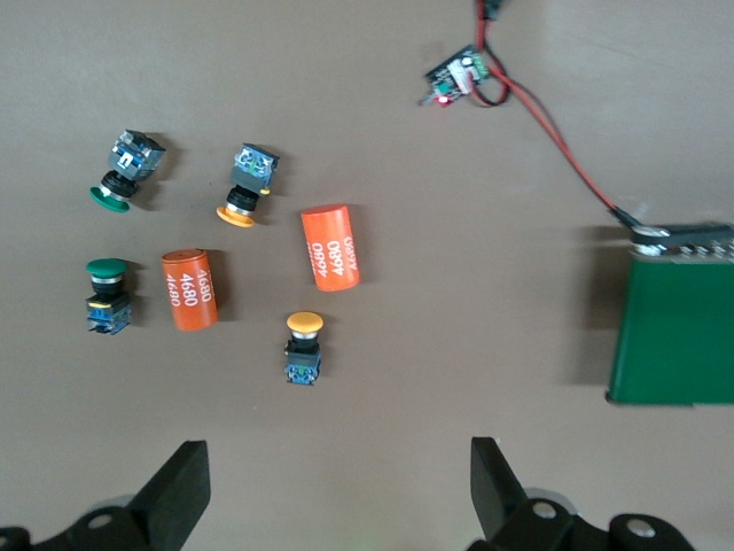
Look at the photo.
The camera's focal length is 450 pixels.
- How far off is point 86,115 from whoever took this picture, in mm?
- 445 mm.
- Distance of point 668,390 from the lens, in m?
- 0.44 m.
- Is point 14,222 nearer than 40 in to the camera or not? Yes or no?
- Yes.
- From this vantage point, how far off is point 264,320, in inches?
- 20 in.
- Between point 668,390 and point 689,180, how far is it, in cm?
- 21 cm.
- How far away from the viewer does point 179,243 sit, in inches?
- 19 in.
